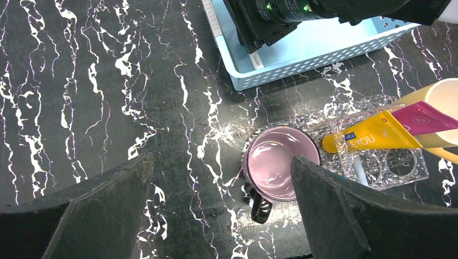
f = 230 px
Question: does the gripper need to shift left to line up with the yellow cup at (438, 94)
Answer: no

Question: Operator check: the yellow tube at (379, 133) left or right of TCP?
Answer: Right, as far as I can tell.

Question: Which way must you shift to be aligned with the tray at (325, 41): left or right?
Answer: Pretty sure it's right.

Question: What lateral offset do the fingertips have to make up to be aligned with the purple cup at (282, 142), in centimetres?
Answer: Roughly 7.9 cm right.

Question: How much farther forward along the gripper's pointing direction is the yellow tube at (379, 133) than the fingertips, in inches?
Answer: Something like 2.8 in.

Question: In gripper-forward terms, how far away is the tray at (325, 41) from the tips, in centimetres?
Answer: 28.7 cm more.

